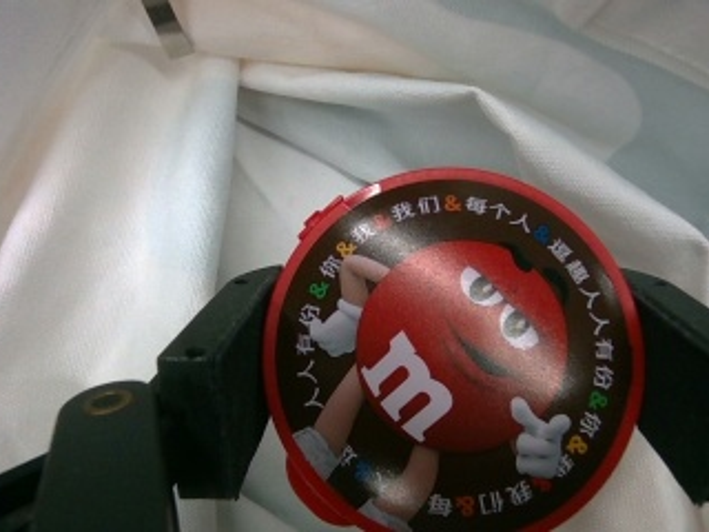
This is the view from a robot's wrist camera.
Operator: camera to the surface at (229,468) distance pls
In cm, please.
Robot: 6.7 cm
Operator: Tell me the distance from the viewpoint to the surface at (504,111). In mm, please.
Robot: 132 mm
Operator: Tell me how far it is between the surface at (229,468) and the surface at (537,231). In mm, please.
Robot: 55 mm
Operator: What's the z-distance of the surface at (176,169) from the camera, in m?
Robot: 0.161 m
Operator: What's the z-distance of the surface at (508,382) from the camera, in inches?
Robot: 2.6 in
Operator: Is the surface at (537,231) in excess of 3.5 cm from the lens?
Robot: yes
